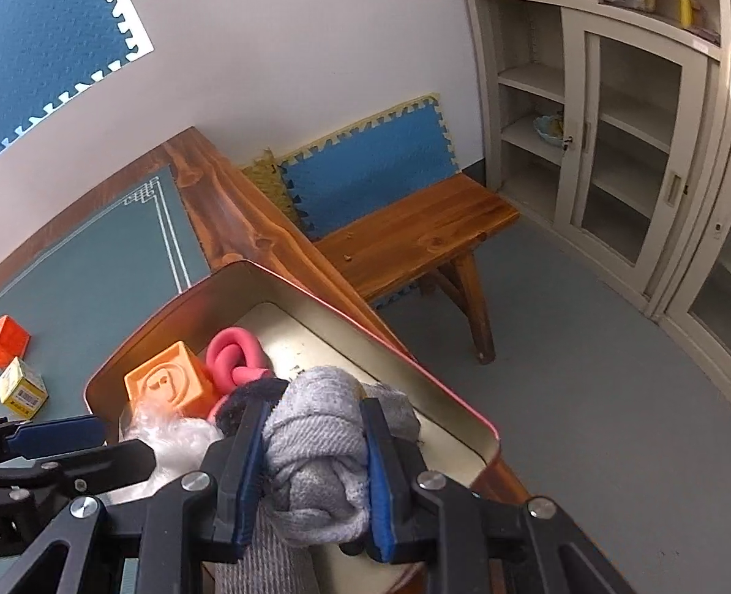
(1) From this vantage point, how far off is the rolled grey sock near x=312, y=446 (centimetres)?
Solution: 9.4cm.
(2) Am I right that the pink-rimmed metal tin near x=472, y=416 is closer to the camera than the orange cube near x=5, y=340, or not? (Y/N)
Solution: Y.
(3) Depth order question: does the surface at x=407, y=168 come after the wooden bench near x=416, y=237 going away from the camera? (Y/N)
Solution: Y.
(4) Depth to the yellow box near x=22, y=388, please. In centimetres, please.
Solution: 26.8cm.
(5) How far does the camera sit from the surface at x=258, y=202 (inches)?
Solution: 18.0in.
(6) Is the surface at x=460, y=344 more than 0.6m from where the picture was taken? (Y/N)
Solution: Y.
